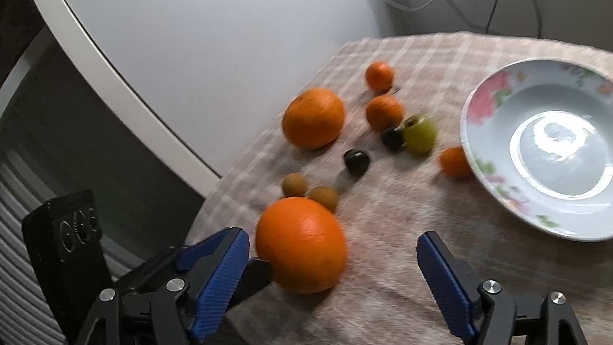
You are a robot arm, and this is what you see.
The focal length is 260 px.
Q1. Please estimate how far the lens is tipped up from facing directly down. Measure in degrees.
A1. 53

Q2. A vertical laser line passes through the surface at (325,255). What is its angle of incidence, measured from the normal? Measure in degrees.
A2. 64

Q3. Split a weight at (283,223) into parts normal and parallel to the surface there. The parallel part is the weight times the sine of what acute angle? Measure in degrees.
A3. 13

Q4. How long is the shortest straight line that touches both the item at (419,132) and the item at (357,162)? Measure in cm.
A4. 3.5

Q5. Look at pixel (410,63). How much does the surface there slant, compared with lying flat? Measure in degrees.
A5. 0

